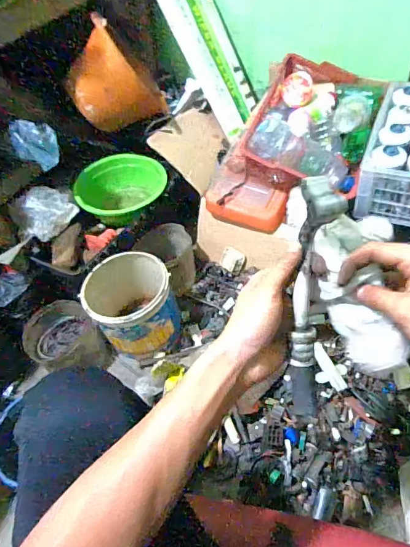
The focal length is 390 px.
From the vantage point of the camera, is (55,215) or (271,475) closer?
(271,475)

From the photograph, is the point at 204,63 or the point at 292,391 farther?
the point at 204,63

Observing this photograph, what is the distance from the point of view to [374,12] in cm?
87.7

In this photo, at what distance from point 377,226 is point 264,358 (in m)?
0.216

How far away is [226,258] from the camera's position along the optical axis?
983 mm

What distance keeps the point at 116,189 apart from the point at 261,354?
830mm

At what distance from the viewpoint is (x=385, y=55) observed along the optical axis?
91.2cm

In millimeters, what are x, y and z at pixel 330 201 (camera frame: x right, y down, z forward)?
(100, -57, 304)

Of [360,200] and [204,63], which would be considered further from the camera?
[204,63]

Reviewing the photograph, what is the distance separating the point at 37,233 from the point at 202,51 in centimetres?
58.2

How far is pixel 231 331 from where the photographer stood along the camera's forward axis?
1.093ft

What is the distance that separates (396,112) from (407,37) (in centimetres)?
19.1

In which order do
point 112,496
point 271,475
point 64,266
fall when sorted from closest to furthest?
point 112,496 < point 271,475 < point 64,266

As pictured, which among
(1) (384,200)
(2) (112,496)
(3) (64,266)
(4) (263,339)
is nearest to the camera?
(2) (112,496)

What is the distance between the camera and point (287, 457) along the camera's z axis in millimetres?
699

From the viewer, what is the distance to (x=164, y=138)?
0.996 metres

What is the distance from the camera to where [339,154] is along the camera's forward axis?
834 mm

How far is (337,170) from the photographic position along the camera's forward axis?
0.838 meters

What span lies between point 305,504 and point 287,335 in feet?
1.619

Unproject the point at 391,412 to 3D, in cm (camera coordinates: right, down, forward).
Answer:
(36.4, 27.2, 71.3)

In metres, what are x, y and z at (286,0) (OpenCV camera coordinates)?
(0.198, -0.653, 0.947)

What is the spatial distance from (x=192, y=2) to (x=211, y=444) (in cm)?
99.5

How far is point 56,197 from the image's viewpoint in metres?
0.934
